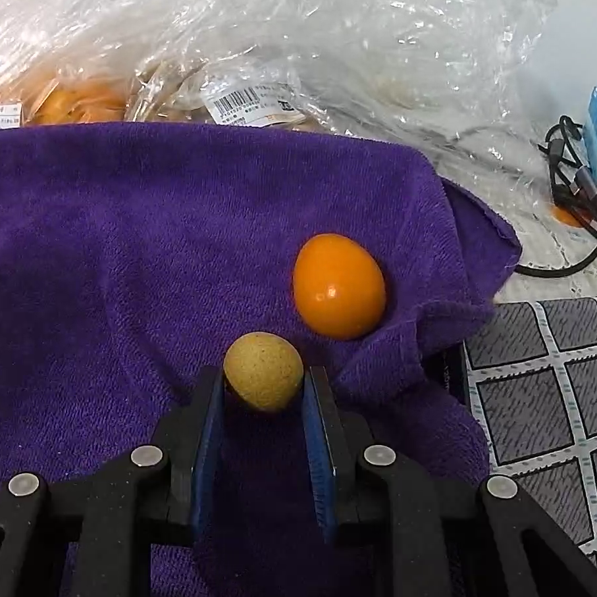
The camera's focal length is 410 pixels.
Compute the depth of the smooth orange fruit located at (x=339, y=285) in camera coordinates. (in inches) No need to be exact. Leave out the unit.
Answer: 5
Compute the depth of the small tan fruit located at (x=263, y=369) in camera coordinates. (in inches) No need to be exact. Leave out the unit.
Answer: 4
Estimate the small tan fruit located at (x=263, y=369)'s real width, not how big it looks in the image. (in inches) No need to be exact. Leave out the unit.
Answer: 1
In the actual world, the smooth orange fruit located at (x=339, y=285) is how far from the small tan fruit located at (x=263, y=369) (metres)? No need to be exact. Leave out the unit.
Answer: 0.04
